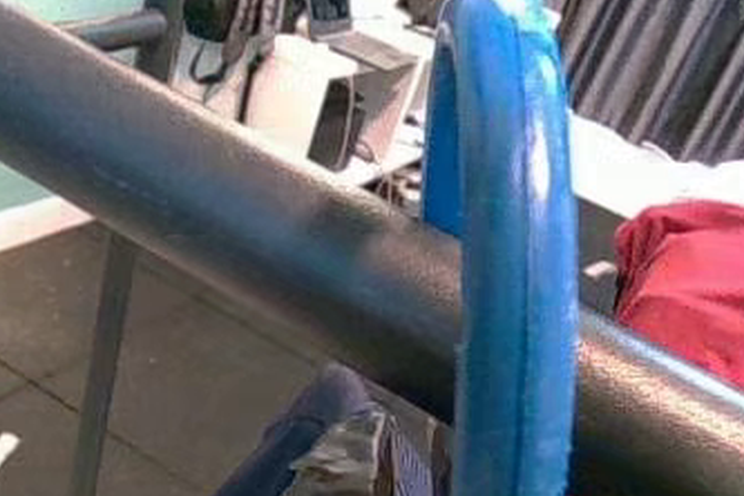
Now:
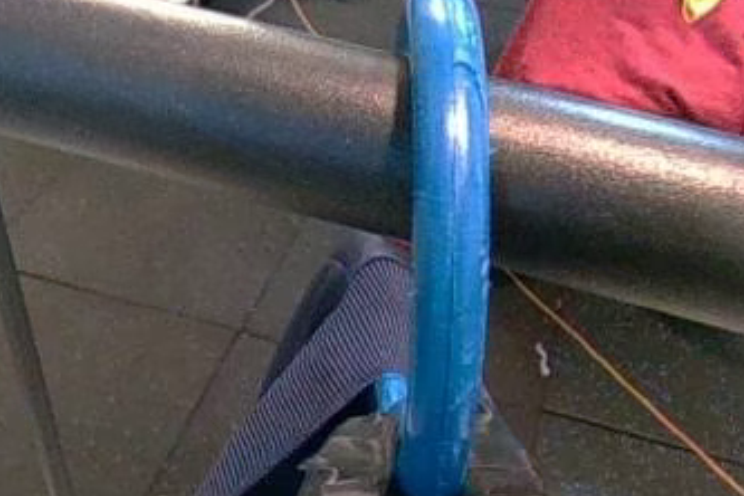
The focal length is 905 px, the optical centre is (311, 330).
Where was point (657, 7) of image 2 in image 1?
out of view
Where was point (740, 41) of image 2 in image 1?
out of view
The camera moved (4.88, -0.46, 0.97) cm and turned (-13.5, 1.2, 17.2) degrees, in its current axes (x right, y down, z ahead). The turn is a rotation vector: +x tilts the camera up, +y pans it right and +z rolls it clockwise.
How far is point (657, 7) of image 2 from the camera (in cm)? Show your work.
Match in image 1: out of view, so can't triangulate
Estimated depth ≈ 114.9 cm
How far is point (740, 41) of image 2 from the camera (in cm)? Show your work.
Match in image 1: out of view, so can't triangulate
Estimated depth ≈ 112.4 cm
